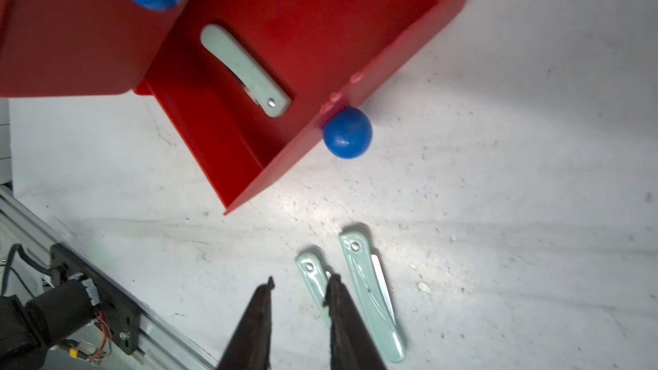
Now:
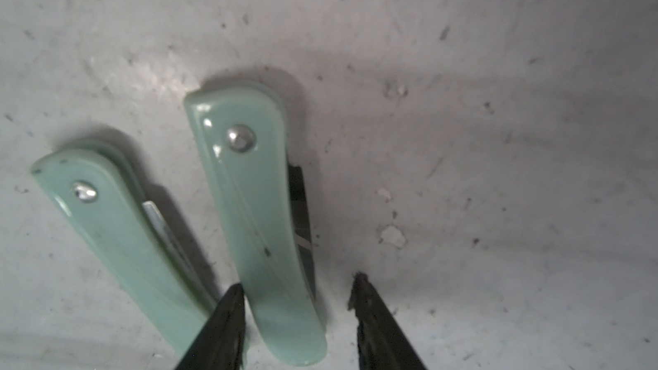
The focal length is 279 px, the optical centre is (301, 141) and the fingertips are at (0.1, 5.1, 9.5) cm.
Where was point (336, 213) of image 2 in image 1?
[396, 276]
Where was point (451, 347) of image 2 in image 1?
[487, 367]
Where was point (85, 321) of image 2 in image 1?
[298, 339]
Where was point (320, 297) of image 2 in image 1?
[403, 325]
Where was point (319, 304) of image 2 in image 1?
[402, 329]
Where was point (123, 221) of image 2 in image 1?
[320, 280]
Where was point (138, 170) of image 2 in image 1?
[323, 260]
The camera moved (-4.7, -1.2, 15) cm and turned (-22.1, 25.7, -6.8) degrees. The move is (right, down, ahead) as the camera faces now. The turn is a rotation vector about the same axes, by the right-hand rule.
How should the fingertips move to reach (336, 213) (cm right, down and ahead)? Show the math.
Same point in image 1: (396, 276)
Lens distortion: small
With the camera's turn undone = (396, 276) rotated by (22.1, -25.7, 6.8) degrees = (255, 157)
Shift in x = 255 - 336 = -81 px
Pixels from centre = 255 - 301 = -46 px
Depth = (focal length × move right - pixels from centre × move ahead) / shift = (279 × (-4.7) - (-46) × 15) / (-81) = (-1311.3 - (-690)) / (-81) = -621.3 / (-81) = 7.7 cm
Right of the camera = (x - centre x) × depth / focal length = (336 - 301) × 7.7 / 279 = 1.0 cm
Down from the camera = (y - centre y) × depth / focal length = (213 - 141) × 7.7 / 279 = 2.0 cm
From the fingertips = (right, down, depth) - fingertips = (1.0, 2.0, 7.7) - (0.1, 5.1, 9.5) = (0.9, -3.1, -1.8) cm
Between the fingers? no
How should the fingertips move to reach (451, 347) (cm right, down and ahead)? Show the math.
Same point in image 1: (487, 367)
Lens distortion: small
With the camera's turn undone = (487, 367) rotated by (22.1, -25.7, 6.8) degrees = (309, 216)
Shift in x = 309 - 451 = -142 px
Pixels from centre = 309 - 301 = 8 px
Depth = (focal length × move right - pixels from centre × move ahead) / shift = (279 × (-4.7) - 8 × 15) / (-142) = (-1311.3 - 120) / (-142) = -1431.3 / (-142) = 10.1 cm
Right of the camera ≈ 5.5 cm
Down from the camera ≈ 7.0 cm
From the fingertips = (right, down, depth) - fingertips = (5.5, 7.0, 10.1) - (0.1, 5.1, 9.5) = (5.4, 1.9, 0.6) cm
Between the fingers? no
